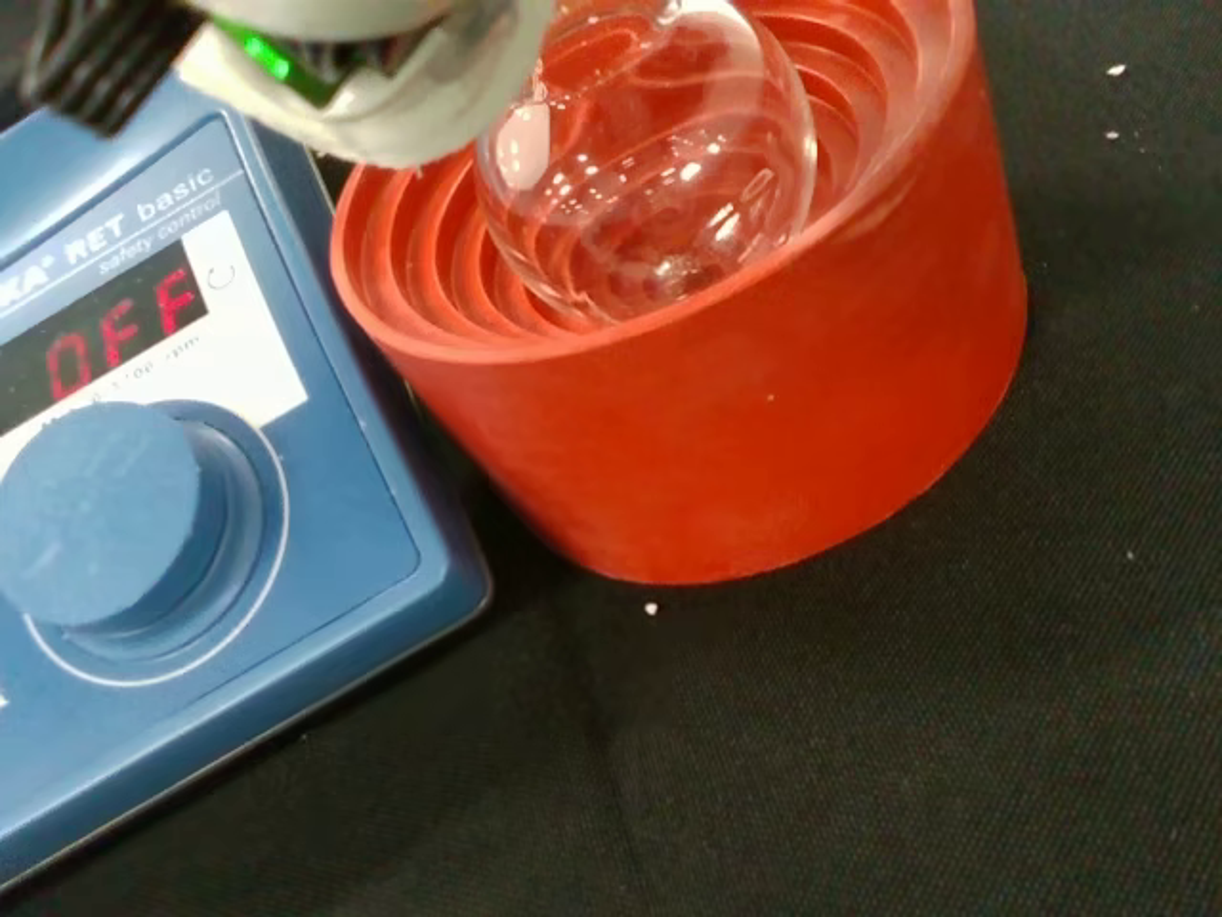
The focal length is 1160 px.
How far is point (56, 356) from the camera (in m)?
0.181
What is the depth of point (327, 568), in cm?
15.6
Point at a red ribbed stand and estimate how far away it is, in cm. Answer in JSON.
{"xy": [764, 383], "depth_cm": 13.9}
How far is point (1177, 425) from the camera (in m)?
0.154
